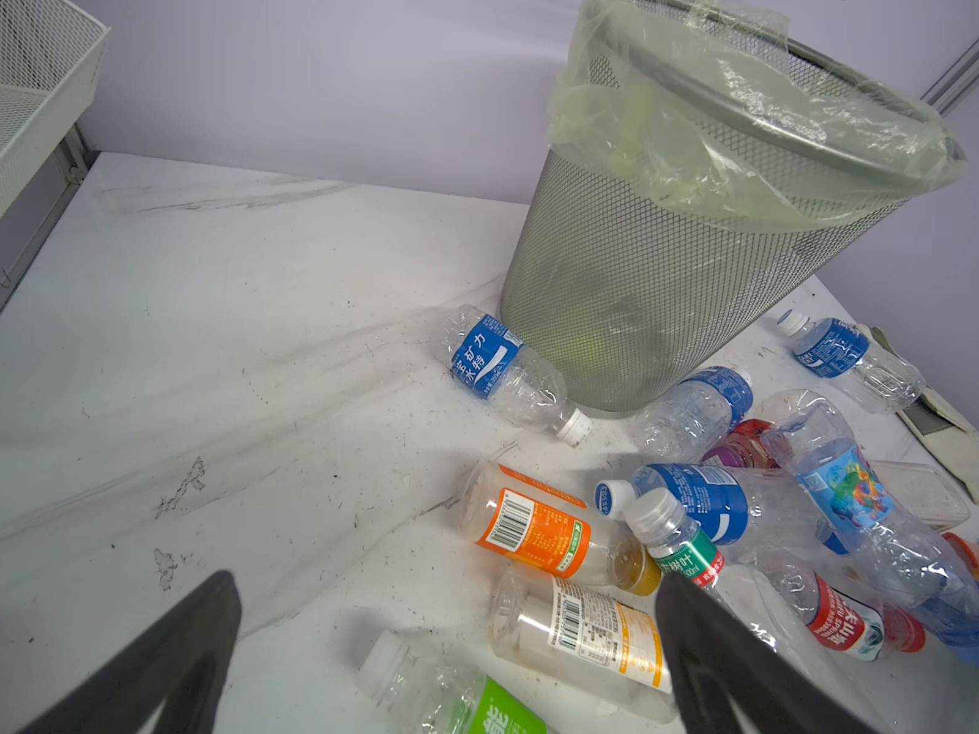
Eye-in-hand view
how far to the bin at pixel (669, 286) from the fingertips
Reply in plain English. Estimated at 0.280 m.
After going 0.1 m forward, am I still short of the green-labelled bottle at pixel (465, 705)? no
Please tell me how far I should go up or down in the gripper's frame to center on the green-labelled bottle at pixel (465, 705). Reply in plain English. Estimate: 0.194 m down.
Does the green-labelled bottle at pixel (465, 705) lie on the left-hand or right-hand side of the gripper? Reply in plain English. right
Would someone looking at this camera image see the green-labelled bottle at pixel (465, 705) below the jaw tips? Yes.
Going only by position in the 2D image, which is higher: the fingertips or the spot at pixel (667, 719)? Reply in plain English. The fingertips are higher in the 2D image.
